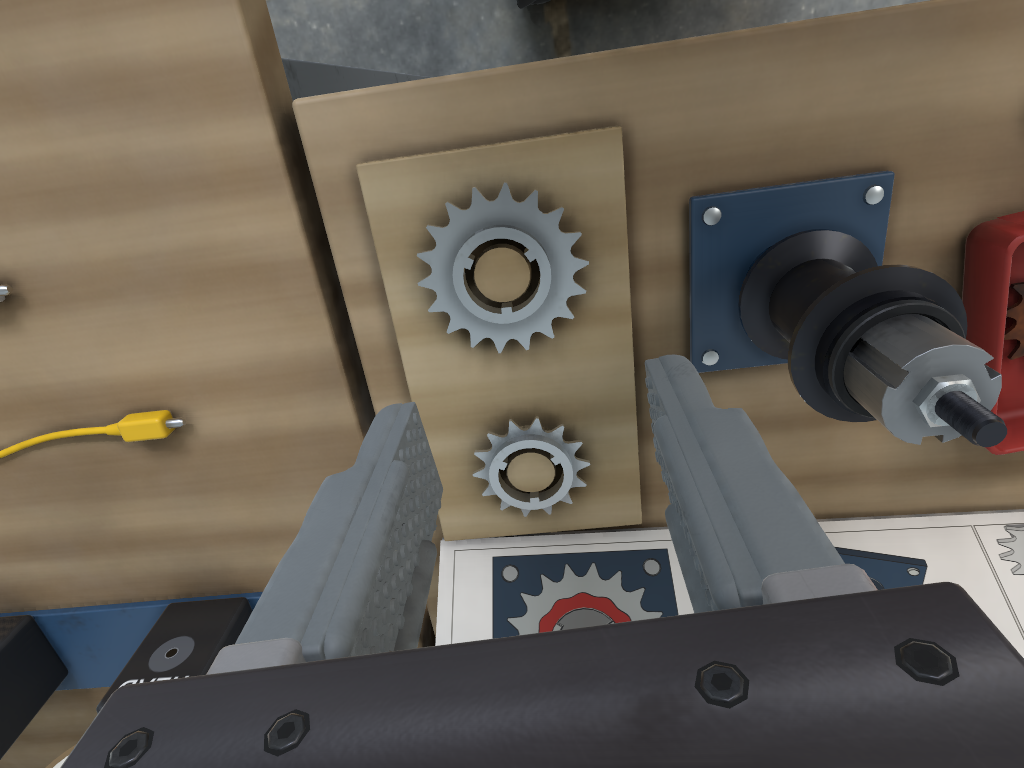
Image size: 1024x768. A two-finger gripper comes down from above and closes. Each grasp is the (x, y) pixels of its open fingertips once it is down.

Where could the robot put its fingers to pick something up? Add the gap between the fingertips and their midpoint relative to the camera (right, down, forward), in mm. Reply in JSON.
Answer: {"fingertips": [[408, 254], [596, 278]], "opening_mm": 90, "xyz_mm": [-4, -56, 284]}

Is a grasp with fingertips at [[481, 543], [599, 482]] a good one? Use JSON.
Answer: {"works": false, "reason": "slips"}

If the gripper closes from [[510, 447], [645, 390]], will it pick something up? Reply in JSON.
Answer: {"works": false, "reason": "finger_hits_object"}

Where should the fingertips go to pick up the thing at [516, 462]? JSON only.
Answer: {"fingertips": [[454, 454], [605, 452]]}

